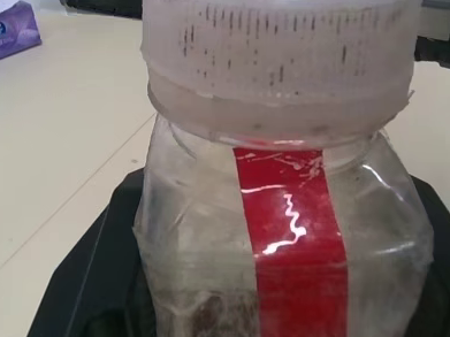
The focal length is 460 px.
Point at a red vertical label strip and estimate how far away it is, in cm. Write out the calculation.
Location: (299, 254)
Endpoints: (257, 281), (346, 270)
Size in the image = √((346 − 257)² + (281 − 270)²) = 90 px
True size ≈ 1.1 cm
Depth = focal length × true size ÷ size in the image = 460 × 1.1 ÷ 90 = 5.6 cm
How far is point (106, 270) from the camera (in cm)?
6.1
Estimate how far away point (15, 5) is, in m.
0.604
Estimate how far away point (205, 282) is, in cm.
5.8
